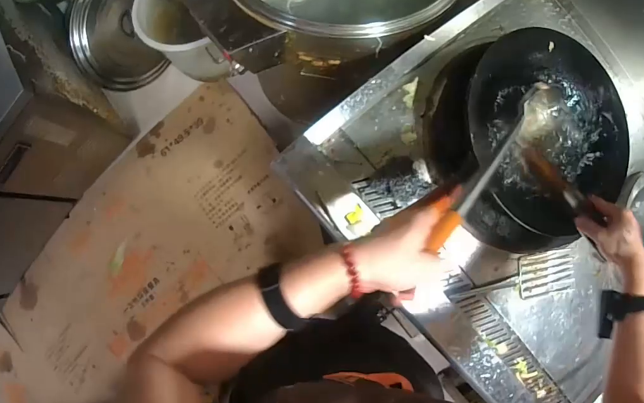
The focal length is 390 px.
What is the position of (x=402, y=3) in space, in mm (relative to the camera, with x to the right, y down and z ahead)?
(166, -432, 758)

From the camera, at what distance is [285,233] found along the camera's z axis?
1.441 metres

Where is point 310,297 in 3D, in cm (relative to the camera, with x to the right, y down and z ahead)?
(-1.1, 8.2, 32.9)

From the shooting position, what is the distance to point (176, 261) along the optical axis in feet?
4.640

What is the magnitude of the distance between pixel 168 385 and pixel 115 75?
4.301 ft

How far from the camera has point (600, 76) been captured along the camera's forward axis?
0.570m

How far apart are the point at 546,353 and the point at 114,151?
1.519m

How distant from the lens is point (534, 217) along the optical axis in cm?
61.3

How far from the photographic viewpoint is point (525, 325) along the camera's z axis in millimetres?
674

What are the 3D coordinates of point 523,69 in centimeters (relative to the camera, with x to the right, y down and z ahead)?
(35.6, -24.3, 60.6)

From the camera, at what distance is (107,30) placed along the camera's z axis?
44.50 inches

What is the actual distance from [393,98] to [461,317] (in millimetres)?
416

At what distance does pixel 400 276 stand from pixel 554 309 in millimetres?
545

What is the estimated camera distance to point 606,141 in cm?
59.5

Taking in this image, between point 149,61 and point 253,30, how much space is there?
2.979 feet

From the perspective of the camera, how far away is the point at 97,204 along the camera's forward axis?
141.9 cm

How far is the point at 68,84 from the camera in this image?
37.85 inches
